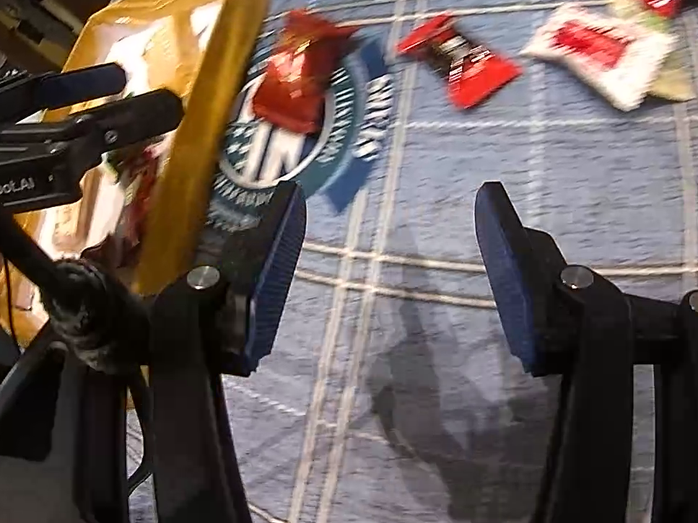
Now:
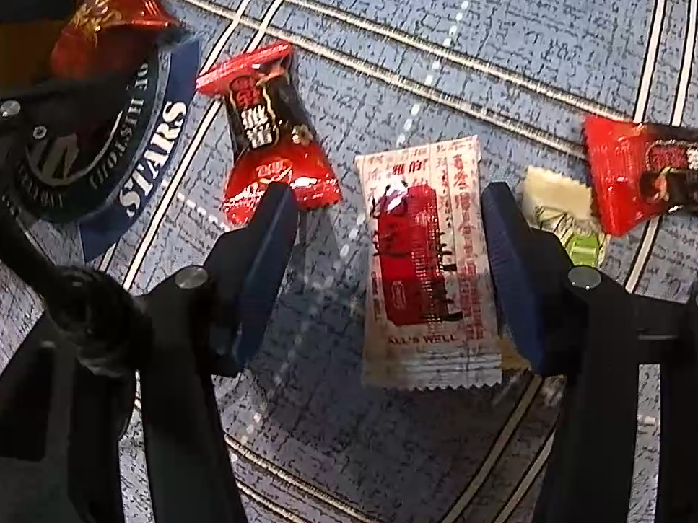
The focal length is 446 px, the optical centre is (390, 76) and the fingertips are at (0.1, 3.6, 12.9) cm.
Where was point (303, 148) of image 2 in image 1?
[489, 53]
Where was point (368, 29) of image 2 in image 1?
out of view
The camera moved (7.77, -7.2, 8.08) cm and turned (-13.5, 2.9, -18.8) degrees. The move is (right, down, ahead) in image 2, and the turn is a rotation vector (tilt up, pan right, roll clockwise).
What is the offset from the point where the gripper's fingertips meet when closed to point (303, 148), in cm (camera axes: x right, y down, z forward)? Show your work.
Same point in image 1: (489, 53)
Lens distortion: small
Corrected for the turn = (489, 53) rotated by (13.5, -2.9, 18.8) degrees = (488, -22)
Shift in x = 488 - 303 = 185 px
Pixels from centre = 488 - 390 = 98 px
Depth = (focal length * move right - pixels from centre * move ahead) / shift = (446 * 7.77 - 98 * 8.08) / 185 = (3465.42 - 791.84) / 185 = 2673.58 / 185 = 14.5 cm
Right of the camera = (x - centre x) * depth / focal length = (303 - 390) * 14.5 / 446 = -2.8 cm
Down from the camera = (y - centre y) * depth / focal length = (148 - 76) * 14.5 / 446 = 2.3 cm
From the fingertips = (right, down, depth) - fingertips = (-2.8, 2.3, 14.5) - (0.1, 3.6, 12.9) = (-2.9, -1.3, 1.6) cm
Would the fingertips close on that exact spot? no
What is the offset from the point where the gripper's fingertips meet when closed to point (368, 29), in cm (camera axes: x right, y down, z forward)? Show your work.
Same point in image 1: out of view, so can't triangulate
Estimated depth ≈ 16.3 cm
Right of the camera = (x - centre x) * depth / focal length = (368 - 390) * 16.3 / 446 = -0.8 cm
Down from the camera = (y - centre y) * depth / focal length = (29 - 76) * 16.3 / 446 = -1.7 cm
From the fingertips = (right, down, depth) - fingertips = (-0.8, -1.7, 16.3) - (0.1, 3.6, 12.9) = (-0.9, -5.3, 3.4) cm
Would the fingertips close on that exact spot? no
